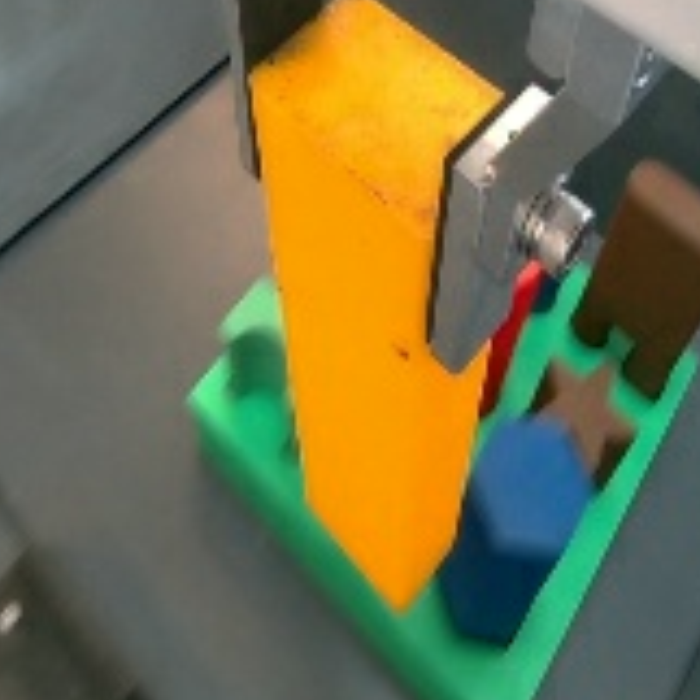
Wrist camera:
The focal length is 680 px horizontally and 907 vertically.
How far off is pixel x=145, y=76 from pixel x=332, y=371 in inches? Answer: ~17.9 inches.
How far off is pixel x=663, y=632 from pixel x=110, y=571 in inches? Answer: ~13.3 inches.
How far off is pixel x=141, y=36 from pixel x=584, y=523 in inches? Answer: ~17.5 inches.
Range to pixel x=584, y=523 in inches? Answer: ~15.3 inches.
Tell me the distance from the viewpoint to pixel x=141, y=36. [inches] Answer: ~22.1 inches.
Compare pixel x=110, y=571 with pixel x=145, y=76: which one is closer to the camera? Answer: Pixel x=110, y=571.
